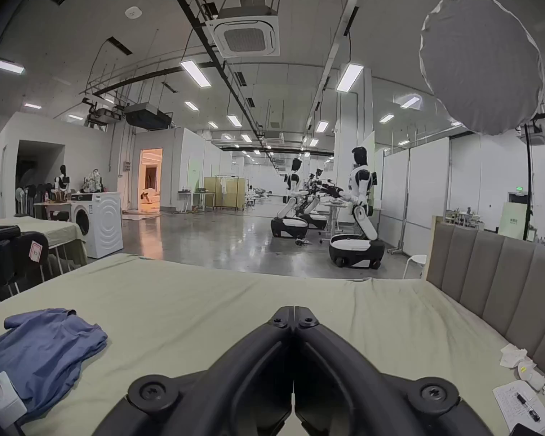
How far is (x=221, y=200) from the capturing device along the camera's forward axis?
7.756m

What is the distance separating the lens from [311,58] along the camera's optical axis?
476.4 centimetres

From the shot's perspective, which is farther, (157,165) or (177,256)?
(157,165)

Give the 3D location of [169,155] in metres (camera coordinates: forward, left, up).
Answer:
(6.521, 3.694, 2.198)

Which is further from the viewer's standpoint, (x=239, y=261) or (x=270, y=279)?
(x=239, y=261)

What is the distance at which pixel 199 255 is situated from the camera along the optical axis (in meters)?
2.765

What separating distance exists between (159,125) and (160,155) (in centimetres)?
113.8

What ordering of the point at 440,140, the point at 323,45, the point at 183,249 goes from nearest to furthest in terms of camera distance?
the point at 440,140, the point at 183,249, the point at 323,45

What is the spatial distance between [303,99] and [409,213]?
6756 millimetres

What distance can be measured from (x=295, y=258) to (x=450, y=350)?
2421 mm

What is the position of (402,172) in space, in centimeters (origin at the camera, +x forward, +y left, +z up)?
(299.8, -221.4, 81.7)

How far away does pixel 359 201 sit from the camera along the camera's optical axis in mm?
2263

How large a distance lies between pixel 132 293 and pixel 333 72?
7.201 meters

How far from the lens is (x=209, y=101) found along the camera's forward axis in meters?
7.386

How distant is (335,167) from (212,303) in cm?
565.1

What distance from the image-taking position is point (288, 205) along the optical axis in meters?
3.900

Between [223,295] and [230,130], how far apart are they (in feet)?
27.191

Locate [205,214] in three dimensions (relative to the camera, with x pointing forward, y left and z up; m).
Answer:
(6.697, 2.271, 0.133)

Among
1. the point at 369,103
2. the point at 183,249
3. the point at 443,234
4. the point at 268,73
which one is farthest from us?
the point at 268,73

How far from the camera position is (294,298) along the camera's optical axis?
806 mm

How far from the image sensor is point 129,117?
5.189 meters

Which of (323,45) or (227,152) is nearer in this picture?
(323,45)

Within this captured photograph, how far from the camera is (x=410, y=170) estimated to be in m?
2.720
